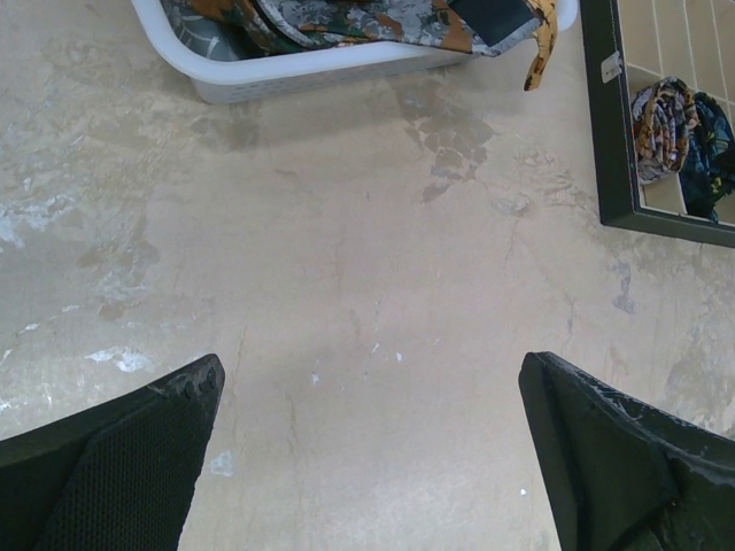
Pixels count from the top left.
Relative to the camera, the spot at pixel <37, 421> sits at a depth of 12.2 in.
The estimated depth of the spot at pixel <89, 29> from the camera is 14.4 in.
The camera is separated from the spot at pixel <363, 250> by 16.0 in.
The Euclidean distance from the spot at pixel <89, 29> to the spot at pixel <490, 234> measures 13.9 in.
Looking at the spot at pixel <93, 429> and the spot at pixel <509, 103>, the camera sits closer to the spot at pixel <93, 429>.
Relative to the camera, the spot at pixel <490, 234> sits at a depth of 18.0 in.
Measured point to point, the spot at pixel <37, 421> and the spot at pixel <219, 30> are 10.7 in apart.
